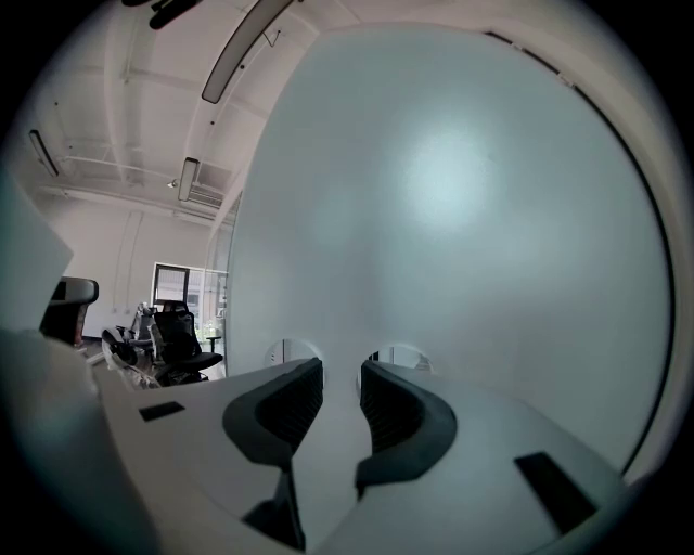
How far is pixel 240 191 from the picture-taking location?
5.848ft

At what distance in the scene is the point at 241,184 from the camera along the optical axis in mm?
1834

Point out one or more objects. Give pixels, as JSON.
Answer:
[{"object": "door", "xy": [465, 195]}]
